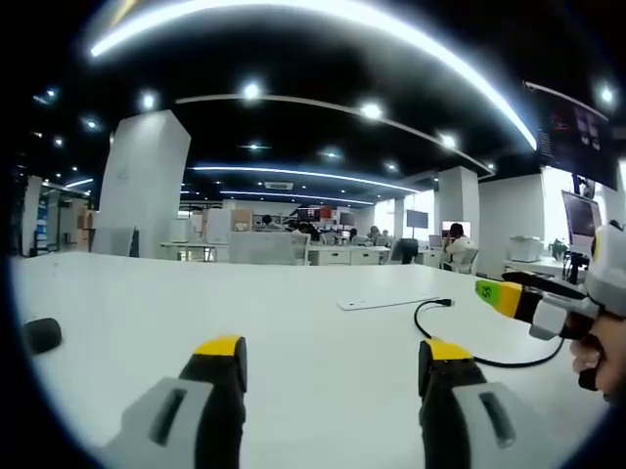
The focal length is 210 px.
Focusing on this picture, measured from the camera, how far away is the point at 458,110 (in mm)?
2230

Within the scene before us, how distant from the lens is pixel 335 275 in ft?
2.787

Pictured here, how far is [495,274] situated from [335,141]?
16.436ft

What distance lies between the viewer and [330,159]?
4.794 metres

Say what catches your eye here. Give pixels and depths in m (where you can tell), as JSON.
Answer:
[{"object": "white desk", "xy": [293, 332], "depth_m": 0.319}, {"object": "thin black data cable", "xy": [509, 365]}, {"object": "flat white strip", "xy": [387, 303], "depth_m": 0.479}]

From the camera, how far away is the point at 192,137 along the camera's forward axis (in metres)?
3.216

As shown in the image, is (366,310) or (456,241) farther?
(456,241)

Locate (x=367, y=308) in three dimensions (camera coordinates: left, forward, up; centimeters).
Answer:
(-9.0, 45.3, -15.3)

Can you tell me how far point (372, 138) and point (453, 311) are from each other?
13.117ft

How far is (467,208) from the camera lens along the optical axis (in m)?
3.760

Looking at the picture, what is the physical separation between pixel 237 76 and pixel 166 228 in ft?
7.617

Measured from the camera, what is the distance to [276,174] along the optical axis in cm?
500.6

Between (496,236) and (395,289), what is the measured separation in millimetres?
5385

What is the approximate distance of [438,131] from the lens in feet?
9.619

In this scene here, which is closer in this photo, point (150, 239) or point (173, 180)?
point (150, 239)

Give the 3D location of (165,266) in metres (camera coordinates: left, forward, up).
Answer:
(0.707, 0.692, -0.106)

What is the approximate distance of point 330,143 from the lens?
3.977 m

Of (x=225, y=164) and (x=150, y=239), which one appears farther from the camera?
(x=225, y=164)
